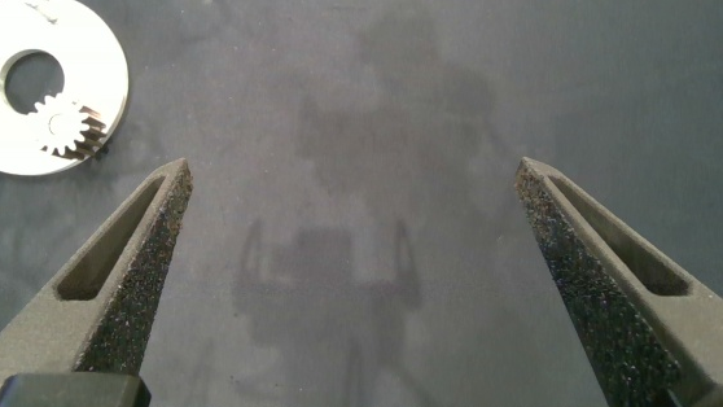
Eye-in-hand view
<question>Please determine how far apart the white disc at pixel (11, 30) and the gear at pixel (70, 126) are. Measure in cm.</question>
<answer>About 9.7 centimeters.</answer>
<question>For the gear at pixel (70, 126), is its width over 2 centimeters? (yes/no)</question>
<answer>Yes.</answer>
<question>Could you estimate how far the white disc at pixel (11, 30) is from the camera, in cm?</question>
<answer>About 31.2 centimeters.</answer>
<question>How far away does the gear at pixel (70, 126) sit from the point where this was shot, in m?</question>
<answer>About 0.292 meters.</answer>
